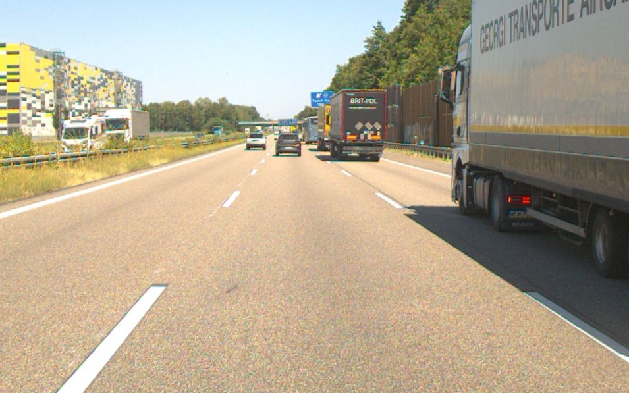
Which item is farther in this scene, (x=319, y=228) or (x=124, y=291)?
(x=319, y=228)

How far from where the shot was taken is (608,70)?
11372mm

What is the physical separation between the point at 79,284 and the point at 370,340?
3.88 metres

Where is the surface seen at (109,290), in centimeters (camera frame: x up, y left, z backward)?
(-86, 198, -1028)

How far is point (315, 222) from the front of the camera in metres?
18.3

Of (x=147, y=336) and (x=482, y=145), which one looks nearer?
(x=147, y=336)

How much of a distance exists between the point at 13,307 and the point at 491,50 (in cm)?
1058

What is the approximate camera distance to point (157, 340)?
26.1ft

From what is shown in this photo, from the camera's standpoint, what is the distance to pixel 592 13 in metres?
12.0

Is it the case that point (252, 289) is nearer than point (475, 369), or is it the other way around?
point (475, 369)

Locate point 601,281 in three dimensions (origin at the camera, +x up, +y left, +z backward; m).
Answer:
(-0.84, -2.99, -11.19)

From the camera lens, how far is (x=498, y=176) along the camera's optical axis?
1784 centimetres

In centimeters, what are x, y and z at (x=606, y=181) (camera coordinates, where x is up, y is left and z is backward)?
(16, -315, -1151)

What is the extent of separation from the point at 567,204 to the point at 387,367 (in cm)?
745

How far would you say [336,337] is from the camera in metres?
7.90

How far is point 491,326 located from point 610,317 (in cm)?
124

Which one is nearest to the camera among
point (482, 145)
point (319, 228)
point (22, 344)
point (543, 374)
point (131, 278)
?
point (543, 374)

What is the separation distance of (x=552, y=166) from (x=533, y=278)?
263cm

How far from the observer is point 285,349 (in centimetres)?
756

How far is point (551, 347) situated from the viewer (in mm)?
7735

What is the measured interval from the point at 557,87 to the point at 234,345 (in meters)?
7.34

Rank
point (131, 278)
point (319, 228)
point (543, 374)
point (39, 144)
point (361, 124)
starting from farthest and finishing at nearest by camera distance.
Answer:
1. point (361, 124)
2. point (39, 144)
3. point (319, 228)
4. point (131, 278)
5. point (543, 374)

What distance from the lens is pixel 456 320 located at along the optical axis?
8812 millimetres
